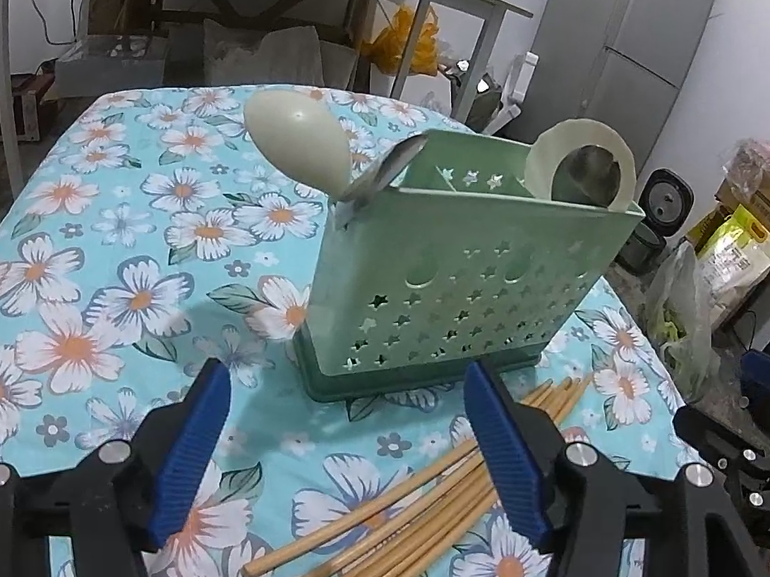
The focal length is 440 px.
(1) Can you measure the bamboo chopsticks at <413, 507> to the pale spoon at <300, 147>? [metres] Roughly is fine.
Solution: 0.18 m
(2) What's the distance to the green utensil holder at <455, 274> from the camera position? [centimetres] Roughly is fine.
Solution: 20 cm
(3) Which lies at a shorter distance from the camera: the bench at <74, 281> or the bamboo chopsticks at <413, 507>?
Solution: the bamboo chopsticks
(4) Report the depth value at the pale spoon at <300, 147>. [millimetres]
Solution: 187 mm
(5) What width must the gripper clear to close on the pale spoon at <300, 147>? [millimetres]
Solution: 57 mm
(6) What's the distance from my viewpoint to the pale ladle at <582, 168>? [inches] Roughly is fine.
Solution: 8 in
